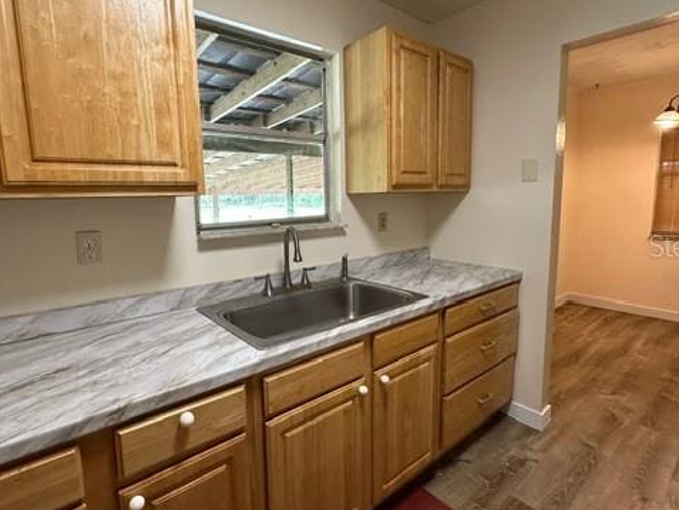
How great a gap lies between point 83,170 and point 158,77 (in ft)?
1.19

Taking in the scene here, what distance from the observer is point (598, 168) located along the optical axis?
13.7 ft

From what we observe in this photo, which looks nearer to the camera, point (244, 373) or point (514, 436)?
point (244, 373)

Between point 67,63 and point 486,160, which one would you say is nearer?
point 67,63

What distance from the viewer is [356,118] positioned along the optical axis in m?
1.99

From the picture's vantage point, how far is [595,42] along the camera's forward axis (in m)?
1.89

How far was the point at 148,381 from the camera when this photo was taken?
3.11 ft

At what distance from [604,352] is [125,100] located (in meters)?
3.81

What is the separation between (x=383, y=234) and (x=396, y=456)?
1.24 metres

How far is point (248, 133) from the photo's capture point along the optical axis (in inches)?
69.1

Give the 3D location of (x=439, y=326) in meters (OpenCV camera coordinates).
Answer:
(0.44, 0.32, 1.70)

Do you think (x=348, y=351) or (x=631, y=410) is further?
(x=631, y=410)

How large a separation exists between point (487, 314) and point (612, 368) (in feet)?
5.79

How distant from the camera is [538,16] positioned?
1979 millimetres

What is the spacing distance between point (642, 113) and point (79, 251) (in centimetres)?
494

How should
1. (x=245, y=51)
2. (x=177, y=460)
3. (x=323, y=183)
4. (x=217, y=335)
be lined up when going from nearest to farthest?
(x=177, y=460)
(x=217, y=335)
(x=245, y=51)
(x=323, y=183)

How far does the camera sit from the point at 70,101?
99 centimetres

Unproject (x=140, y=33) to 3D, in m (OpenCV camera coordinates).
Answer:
(-0.59, -0.66, 1.07)

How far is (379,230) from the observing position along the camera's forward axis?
2330 millimetres

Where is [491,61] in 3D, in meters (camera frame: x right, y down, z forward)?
(0.89, -1.13, 2.19)

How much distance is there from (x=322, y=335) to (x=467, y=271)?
1.29m

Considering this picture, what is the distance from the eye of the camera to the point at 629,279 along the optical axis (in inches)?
163

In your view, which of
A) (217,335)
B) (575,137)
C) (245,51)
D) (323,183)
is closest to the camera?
(217,335)
